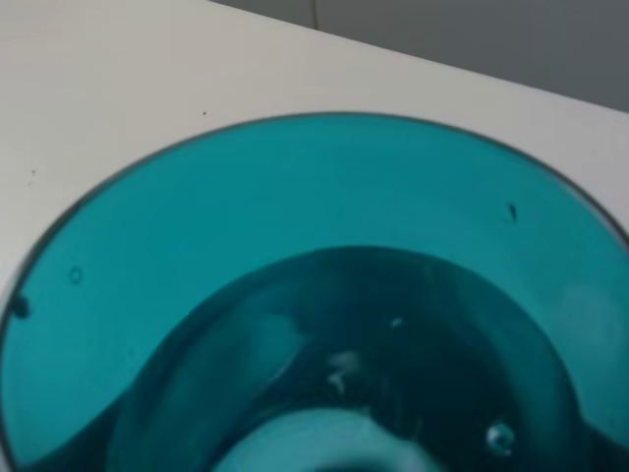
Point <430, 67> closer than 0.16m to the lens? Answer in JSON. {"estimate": false}
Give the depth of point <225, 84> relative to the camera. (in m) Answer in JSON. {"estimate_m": 0.302}
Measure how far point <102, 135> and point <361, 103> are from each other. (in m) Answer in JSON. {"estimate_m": 0.122}
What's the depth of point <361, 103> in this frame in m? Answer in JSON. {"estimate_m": 0.277}
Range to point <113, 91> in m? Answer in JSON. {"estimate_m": 0.309}
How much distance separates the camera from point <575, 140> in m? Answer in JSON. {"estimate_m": 0.242}
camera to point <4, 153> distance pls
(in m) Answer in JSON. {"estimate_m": 0.282}
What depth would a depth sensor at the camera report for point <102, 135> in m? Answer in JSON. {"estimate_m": 0.283}
